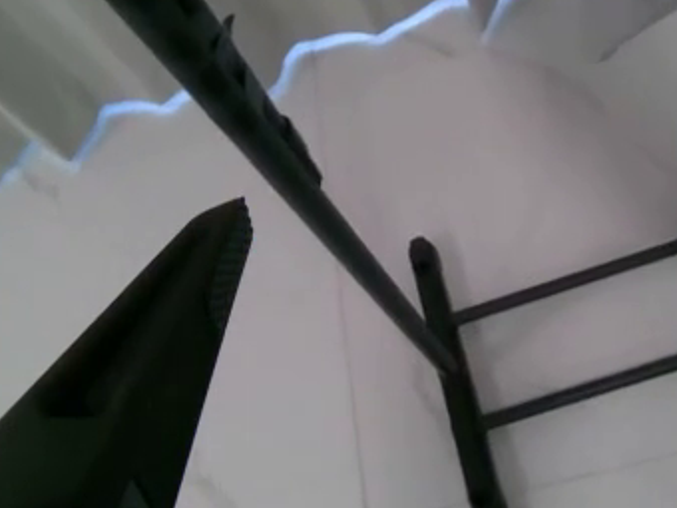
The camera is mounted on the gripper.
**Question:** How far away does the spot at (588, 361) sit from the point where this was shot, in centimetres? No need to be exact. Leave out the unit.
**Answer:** 77

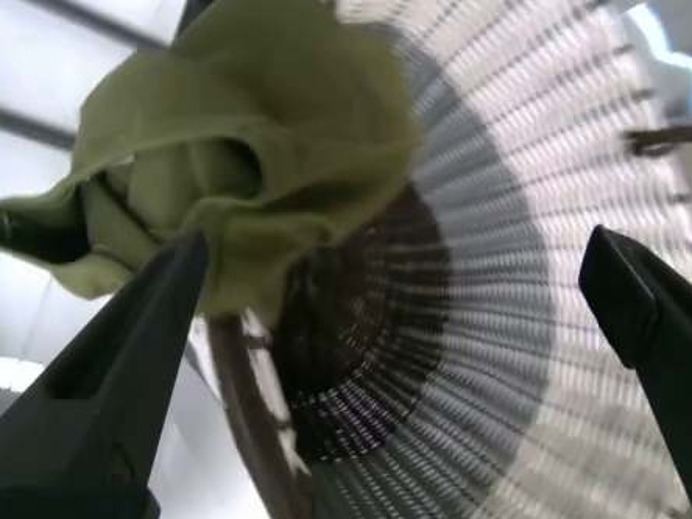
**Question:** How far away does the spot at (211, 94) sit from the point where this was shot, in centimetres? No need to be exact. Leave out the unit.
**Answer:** 17

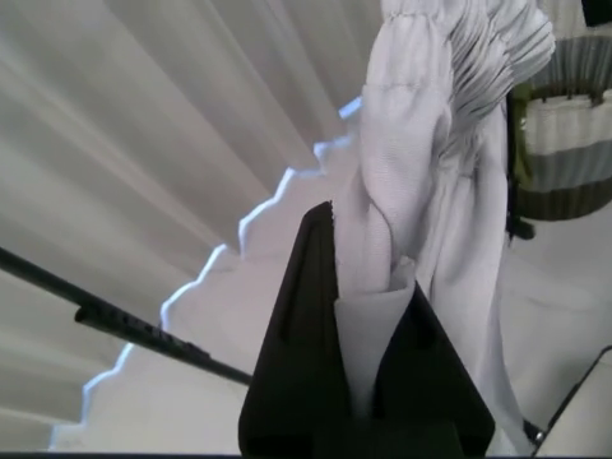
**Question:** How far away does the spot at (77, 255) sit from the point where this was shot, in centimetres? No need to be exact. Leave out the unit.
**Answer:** 120

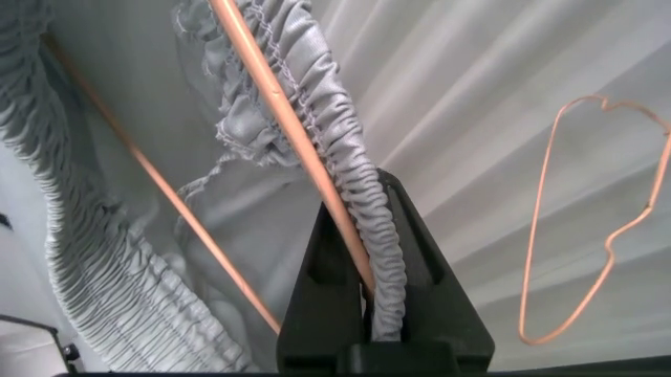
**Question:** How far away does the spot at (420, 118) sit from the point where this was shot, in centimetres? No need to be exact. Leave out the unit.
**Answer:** 121

